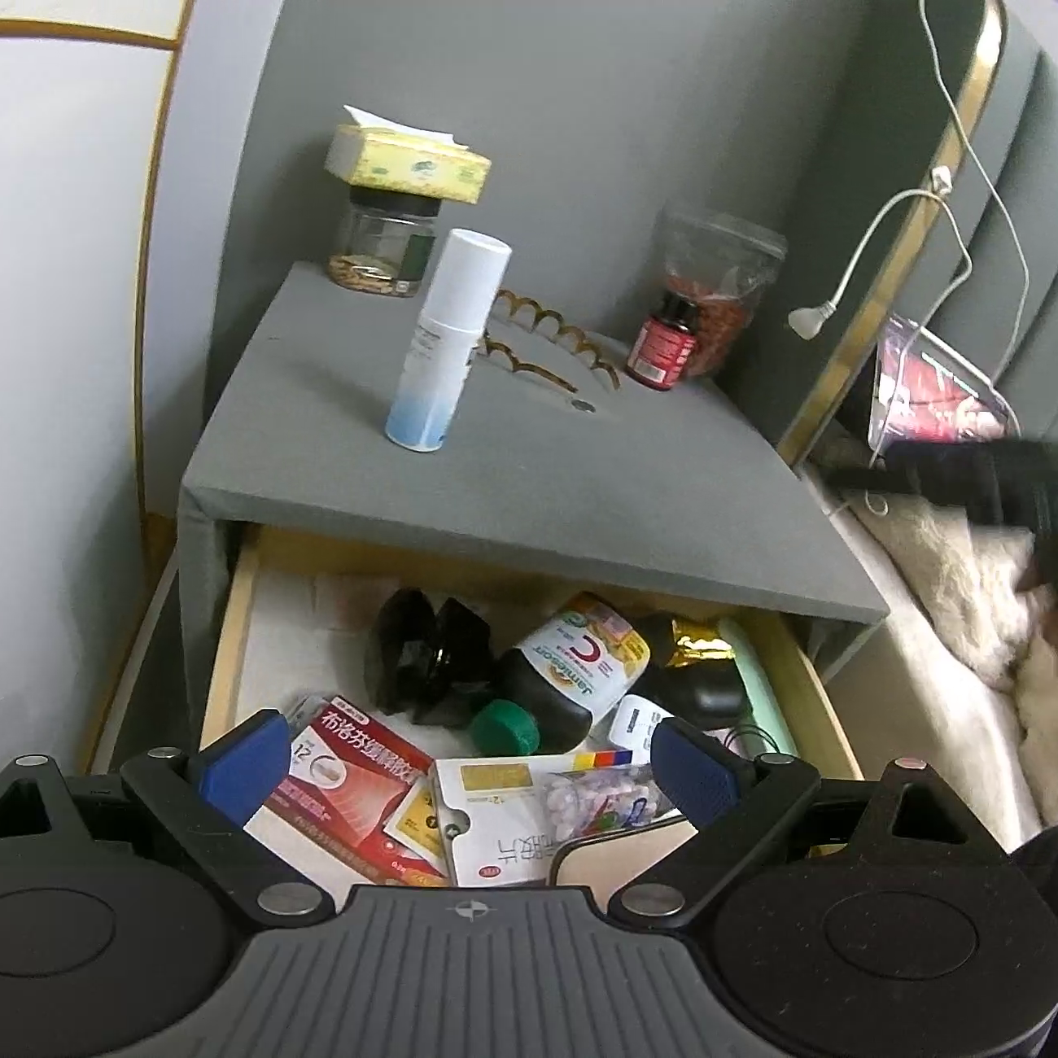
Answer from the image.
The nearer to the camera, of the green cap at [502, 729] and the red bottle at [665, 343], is the green cap.
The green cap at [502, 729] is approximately 4 centimeters in width.
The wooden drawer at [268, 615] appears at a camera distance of 35 centimeters.
